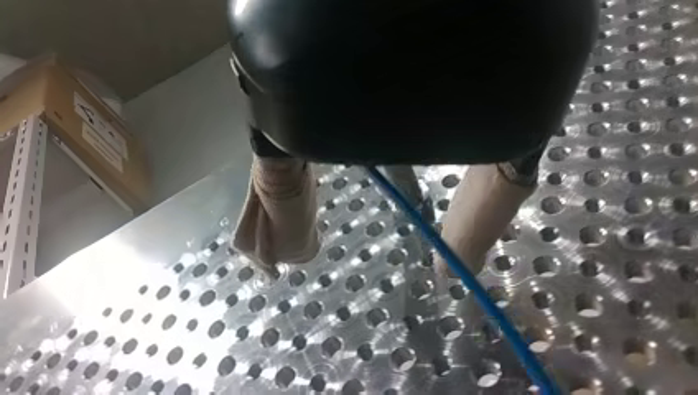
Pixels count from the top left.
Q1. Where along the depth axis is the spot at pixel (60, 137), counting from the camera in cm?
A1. Approx. 124.1cm.

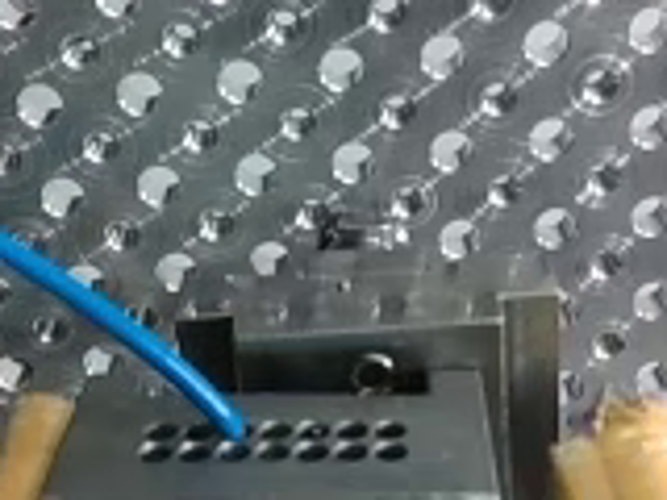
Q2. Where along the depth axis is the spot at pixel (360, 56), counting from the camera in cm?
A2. Approx. 25.9cm.

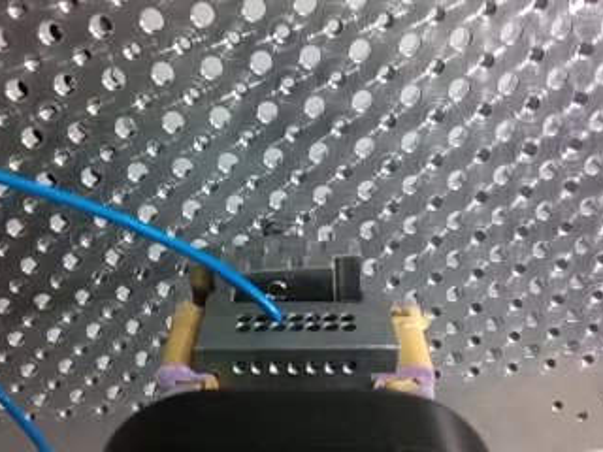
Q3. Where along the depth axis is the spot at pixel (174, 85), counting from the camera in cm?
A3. Approx. 24.7cm.

